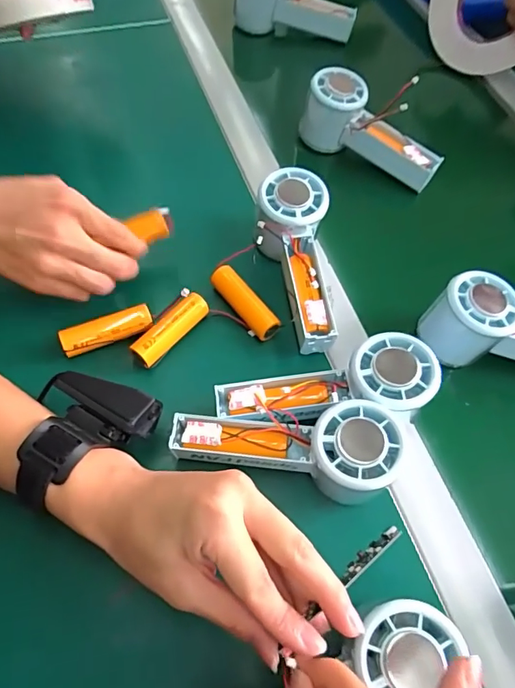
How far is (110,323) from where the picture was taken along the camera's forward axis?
36.5 centimetres

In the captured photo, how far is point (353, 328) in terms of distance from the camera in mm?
422

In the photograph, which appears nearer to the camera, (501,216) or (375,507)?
(375,507)

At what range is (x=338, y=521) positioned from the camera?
0.326 m

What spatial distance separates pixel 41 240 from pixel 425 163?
0.369 m

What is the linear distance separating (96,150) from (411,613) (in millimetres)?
558

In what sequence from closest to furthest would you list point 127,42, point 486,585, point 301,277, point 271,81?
point 486,585 < point 301,277 < point 127,42 < point 271,81

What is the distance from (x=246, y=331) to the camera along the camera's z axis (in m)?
0.397

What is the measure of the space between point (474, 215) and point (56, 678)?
77.9cm

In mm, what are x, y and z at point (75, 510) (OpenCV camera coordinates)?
(-104, 96, 260)

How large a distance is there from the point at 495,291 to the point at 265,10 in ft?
1.613

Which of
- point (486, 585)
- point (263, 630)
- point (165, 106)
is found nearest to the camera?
point (263, 630)

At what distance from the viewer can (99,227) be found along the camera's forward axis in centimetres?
35.5

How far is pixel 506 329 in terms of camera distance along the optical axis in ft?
1.168

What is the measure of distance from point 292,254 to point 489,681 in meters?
0.325

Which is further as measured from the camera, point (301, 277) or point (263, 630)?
point (301, 277)

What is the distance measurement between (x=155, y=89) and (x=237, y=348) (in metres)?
0.353

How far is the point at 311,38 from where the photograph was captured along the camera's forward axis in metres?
0.658

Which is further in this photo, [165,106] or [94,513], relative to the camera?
[165,106]

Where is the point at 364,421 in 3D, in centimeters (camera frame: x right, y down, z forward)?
(6.6, 5.0, 29.6)

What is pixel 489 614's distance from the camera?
1.006 ft

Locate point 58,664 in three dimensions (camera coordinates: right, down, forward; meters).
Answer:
(-0.124, 0.200, 0.276)

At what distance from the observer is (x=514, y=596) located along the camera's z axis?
1.128ft
